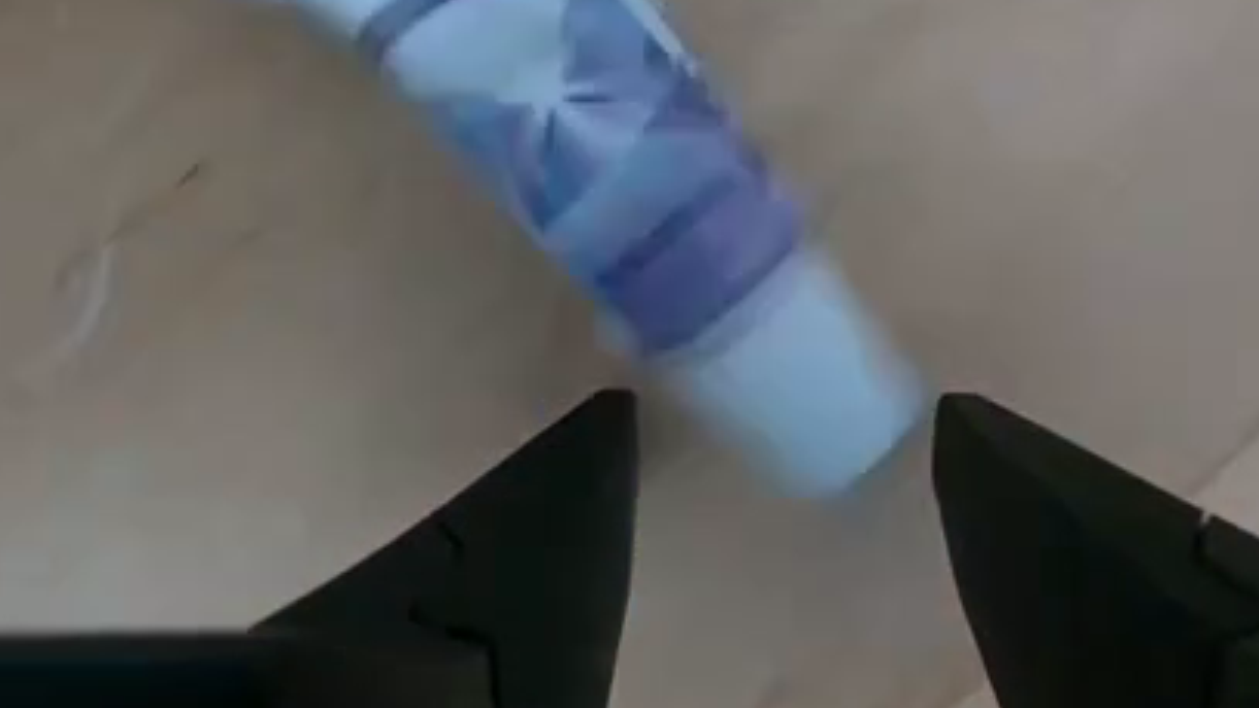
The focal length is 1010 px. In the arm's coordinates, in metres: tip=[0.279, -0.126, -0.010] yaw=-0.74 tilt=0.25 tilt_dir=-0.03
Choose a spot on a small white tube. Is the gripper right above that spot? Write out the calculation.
Small white tube: pixel (477, 51)
Spot straight below the gripper: (794, 446)
Gap right in the image ≈ -0.031 m
Gap up in the image ≈ 0.042 m
Image right, in the arm's axes = (cos(yaw), sin(yaw)) = (cos(-0.74), sin(-0.74)) = (0.738, -0.674)
Image up, in the arm's axes = (-sin(yaw), cos(yaw)) = (0.674, 0.738)
Move = gap right × image right + gap up × image up = -0.031 × (0.738, -0.674) + 0.042 × (0.674, 0.738) = (0.005, 0.052) m
Goal = tip + move = (0.279, -0.126) + (0.005, 0.052) = (0.284, -0.074) m
Distance to move = √(0.005² + 0.052²) = 0.052 m
Lined up (within 0.02 m)? 0.052 ≥ 0.02, so no
